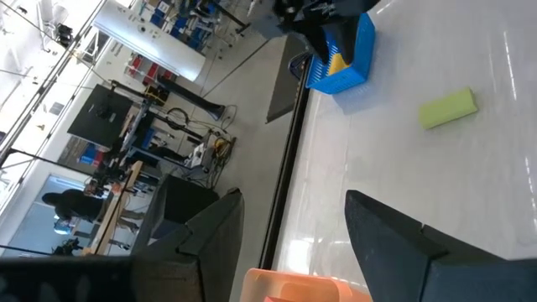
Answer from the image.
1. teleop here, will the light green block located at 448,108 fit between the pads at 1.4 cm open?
No.
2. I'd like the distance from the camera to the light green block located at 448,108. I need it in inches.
Approximately 12.8 in.
